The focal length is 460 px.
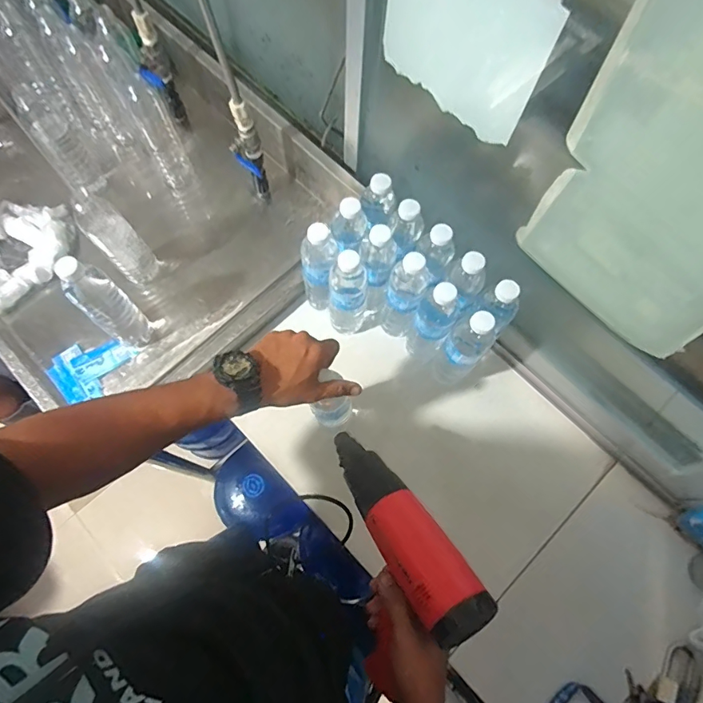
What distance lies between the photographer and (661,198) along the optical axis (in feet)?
1.518

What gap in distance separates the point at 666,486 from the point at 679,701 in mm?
300

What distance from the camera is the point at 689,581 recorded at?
700 millimetres

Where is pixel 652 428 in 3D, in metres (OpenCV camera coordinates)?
(0.512, 0.134, 0.793)

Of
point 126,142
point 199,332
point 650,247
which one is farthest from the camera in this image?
point 126,142

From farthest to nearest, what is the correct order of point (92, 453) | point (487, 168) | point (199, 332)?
point (199, 332) → point (487, 168) → point (92, 453)

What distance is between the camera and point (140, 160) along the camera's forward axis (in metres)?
0.914

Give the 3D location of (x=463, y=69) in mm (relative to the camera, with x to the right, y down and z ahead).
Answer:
(124, -312, 534)

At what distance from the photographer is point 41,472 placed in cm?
40.7

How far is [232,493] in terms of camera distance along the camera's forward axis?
118.7 cm

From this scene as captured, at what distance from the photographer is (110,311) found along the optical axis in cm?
67.6

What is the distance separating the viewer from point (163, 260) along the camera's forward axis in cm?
83.8

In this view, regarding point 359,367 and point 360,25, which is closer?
point 360,25

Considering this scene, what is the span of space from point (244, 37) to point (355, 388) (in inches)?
28.15

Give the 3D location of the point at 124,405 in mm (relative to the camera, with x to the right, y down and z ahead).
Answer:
(-227, 54, 446)

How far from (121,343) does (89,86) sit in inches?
18.59

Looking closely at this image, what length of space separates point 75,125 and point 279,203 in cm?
46.0

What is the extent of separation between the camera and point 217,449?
54.86 inches

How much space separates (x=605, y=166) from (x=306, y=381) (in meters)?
0.387

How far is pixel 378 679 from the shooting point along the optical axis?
54.8 centimetres

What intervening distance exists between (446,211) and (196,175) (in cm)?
50.0

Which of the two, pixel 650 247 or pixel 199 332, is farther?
pixel 199 332

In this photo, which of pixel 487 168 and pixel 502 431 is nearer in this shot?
pixel 487 168
